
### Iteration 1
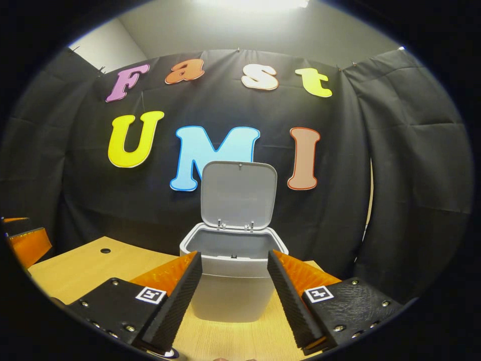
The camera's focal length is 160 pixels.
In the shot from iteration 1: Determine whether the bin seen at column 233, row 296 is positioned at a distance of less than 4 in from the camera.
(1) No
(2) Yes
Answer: (1) No
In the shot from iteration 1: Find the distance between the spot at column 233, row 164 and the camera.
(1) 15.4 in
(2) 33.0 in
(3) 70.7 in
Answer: (1) 15.4 in

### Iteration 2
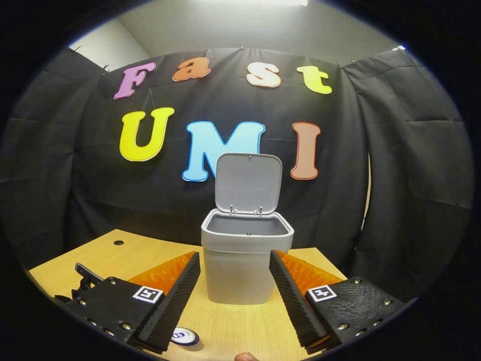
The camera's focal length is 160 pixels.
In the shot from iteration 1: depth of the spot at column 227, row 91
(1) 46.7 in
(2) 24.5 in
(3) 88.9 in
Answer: (2) 24.5 in

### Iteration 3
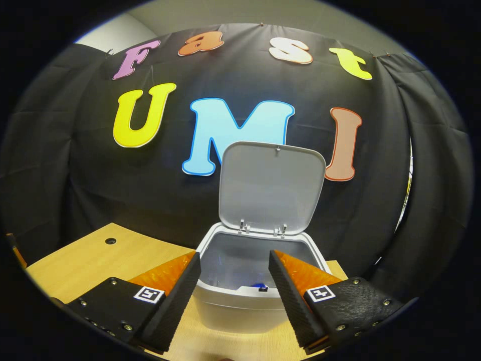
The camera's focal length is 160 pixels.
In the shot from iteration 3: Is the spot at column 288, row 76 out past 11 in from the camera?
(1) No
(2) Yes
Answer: (2) Yes
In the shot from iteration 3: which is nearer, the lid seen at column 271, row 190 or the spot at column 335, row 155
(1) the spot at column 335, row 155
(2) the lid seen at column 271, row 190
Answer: (2) the lid seen at column 271, row 190
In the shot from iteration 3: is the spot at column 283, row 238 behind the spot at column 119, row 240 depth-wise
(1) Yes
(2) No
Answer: (2) No
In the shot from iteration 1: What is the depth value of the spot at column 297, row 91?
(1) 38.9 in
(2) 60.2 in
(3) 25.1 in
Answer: (3) 25.1 in
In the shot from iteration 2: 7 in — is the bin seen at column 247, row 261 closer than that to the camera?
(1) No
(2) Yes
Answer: (1) No
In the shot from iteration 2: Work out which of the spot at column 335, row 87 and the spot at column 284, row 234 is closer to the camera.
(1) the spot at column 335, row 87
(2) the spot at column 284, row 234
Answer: (2) the spot at column 284, row 234
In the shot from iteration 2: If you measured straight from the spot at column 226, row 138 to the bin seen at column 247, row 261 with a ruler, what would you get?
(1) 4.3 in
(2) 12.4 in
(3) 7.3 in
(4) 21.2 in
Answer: (4) 21.2 in
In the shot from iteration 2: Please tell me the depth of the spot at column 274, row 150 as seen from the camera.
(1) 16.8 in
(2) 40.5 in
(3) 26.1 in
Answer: (3) 26.1 in
